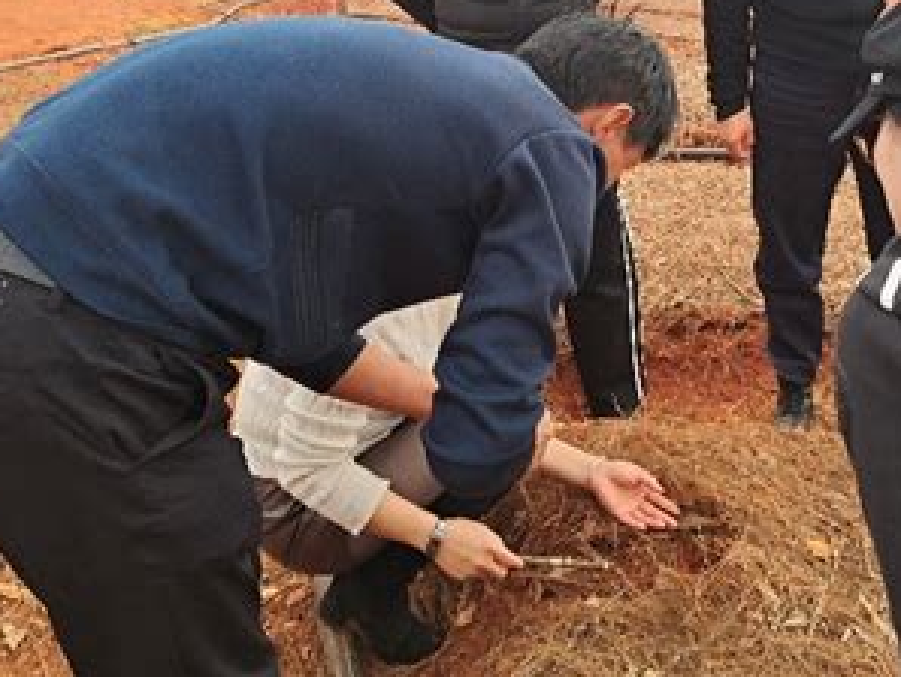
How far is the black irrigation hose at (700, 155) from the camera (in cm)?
696.9
